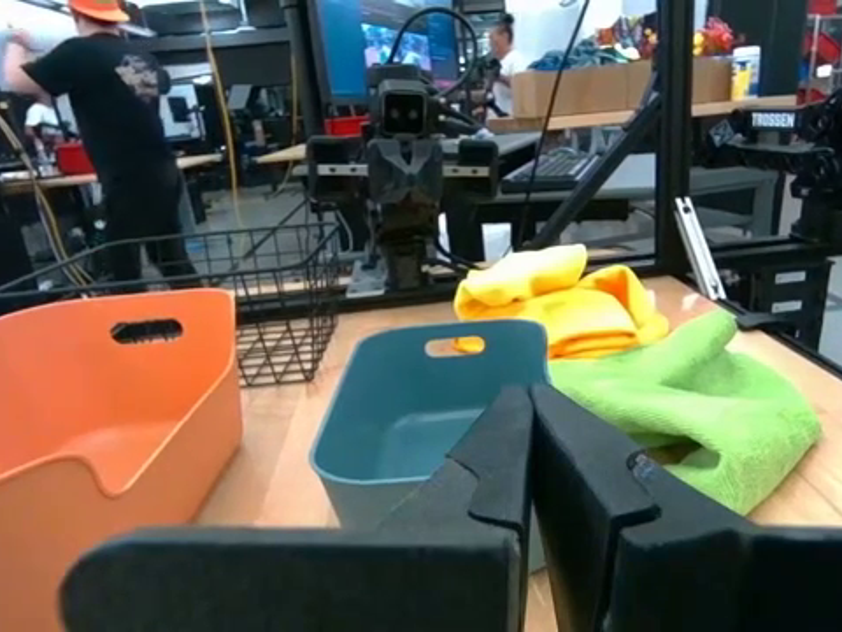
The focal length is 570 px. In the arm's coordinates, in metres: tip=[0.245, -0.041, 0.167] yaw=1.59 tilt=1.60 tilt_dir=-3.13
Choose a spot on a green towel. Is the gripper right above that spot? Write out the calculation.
Green towel: at (685, 394)
Where the gripper would land: below the picture
Error right in the picture ~ 0.127 m
Error up in the picture ~ 0.271 m
Picture right, in the arm's axes = (cos(yaw), sin(yaw)) = (cos(1.59), sin(1.59)) = (-0.019, 1.000)
Picture up, in the arm's axes = (-sin(yaw), cos(yaw)) = (-1.000, -0.019)
Move = error right * picture right + error up * picture up = 0.127 * (-0.019, 1.000) + 0.271 * (-1.000, -0.019) = (-0.273, 0.122) m
Goal = tip + move = (0.245, -0.041) + (-0.273, 0.122) = (-0.028, 0.081) m
Length of the move = sqrt((-0.273)**2 + 0.122**2) = 0.299 m
Lined up (within 0.02 m)? 0.299 >= 0.02, so no
